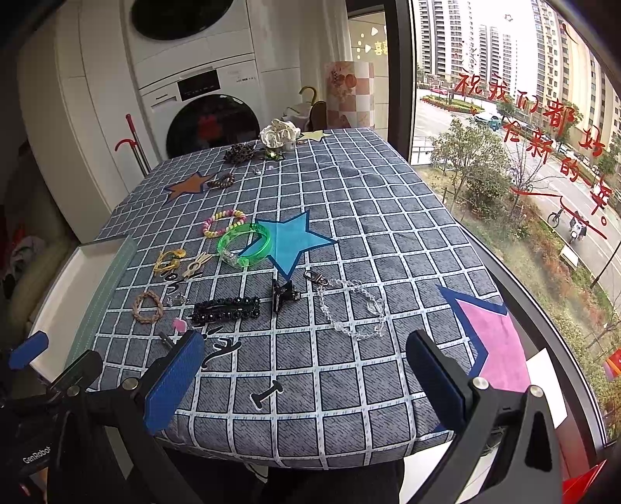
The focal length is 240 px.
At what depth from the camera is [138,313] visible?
265 mm

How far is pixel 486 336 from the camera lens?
0.633 ft

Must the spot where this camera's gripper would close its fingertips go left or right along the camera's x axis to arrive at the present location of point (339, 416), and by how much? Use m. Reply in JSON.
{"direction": "right", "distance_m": 0.029}

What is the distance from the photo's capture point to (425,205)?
350mm

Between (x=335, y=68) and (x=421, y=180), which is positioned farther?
(x=335, y=68)

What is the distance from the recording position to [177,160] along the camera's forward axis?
68.1cm

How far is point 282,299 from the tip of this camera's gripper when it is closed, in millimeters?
129

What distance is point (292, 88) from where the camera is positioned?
3.467 ft

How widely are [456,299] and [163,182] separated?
27.61 inches

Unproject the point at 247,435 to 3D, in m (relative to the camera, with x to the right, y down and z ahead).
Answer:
(-0.049, 0.147, 0.163)

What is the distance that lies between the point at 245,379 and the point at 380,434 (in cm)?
13.2

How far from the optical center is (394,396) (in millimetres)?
177

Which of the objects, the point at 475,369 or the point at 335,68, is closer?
the point at 475,369

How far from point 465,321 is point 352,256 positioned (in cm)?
15.9

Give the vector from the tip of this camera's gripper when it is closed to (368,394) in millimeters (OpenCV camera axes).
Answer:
(56, 78, 53)

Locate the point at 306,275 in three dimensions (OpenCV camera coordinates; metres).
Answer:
(0.003, 0.012, 0.279)

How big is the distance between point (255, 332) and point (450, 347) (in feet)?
0.656

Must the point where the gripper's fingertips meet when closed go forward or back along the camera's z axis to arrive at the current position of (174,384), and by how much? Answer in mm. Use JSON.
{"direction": "back", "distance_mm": 56}

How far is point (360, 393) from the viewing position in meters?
0.184

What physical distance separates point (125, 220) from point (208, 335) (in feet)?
1.442

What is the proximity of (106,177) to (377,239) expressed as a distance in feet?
3.959

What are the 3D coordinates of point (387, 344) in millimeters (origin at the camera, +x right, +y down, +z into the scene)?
(81, 77, 211)

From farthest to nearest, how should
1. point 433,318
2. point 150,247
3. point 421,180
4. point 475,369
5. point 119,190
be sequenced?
point 119,190 > point 421,180 > point 150,247 > point 433,318 > point 475,369

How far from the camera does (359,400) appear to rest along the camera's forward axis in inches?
7.06

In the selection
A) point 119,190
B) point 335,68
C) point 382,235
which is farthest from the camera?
point 119,190

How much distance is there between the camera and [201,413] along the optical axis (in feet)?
0.580

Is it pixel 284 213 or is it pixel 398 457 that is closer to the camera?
pixel 398 457
